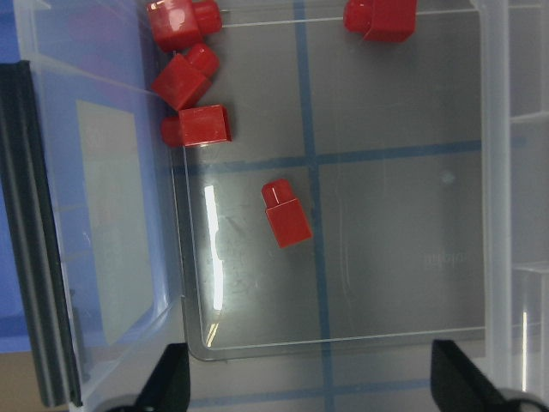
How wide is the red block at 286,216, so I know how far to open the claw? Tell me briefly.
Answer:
Just about 3.2 cm.
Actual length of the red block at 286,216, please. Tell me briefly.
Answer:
Around 5.8 cm long.
